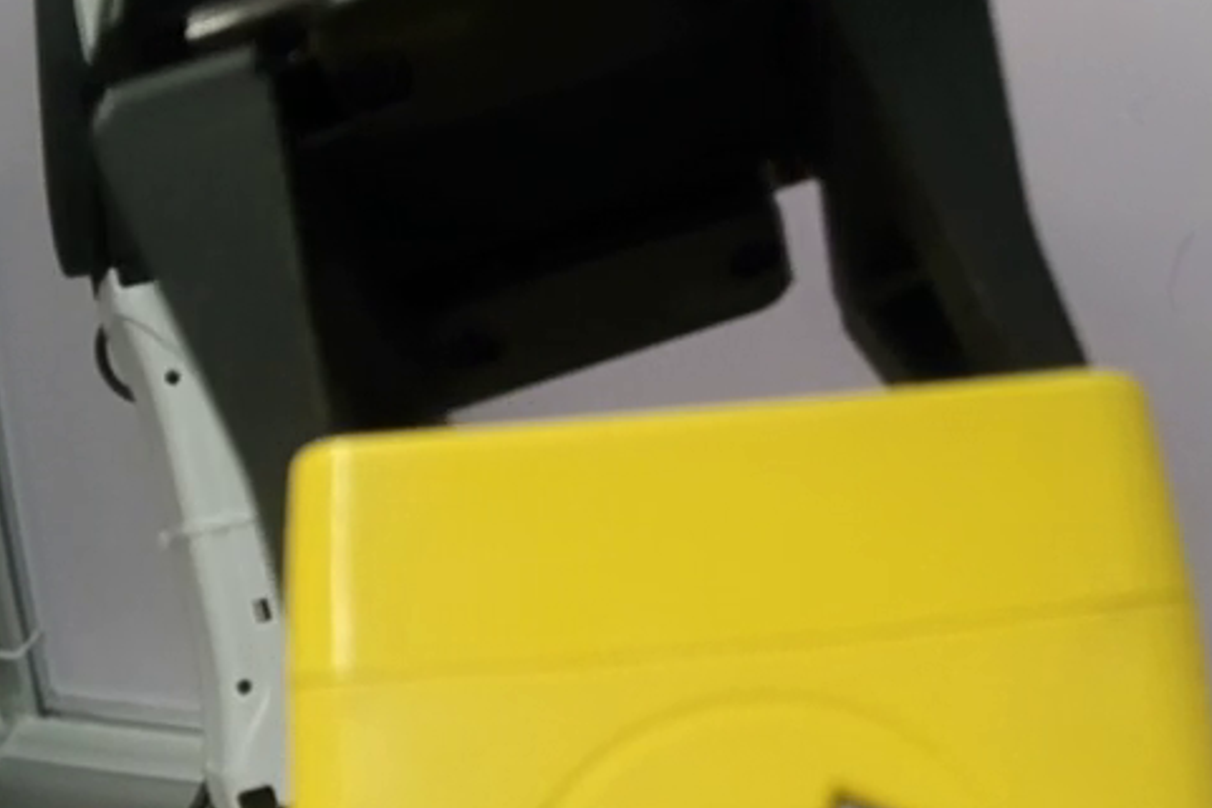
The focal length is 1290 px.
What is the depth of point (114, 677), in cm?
72.0
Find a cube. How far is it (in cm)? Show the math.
Position in the image: (756, 635)
Opposite edges: (291, 628), (1198, 628)
Span in the image = 1198 - 291 = 907 px
Physical span: about 5.7 cm
Depth = focal length * physical span / span in the image = 1290 * 5.7 / 907 = 8.1 cm
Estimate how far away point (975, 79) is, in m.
0.13
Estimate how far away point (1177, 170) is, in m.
0.60
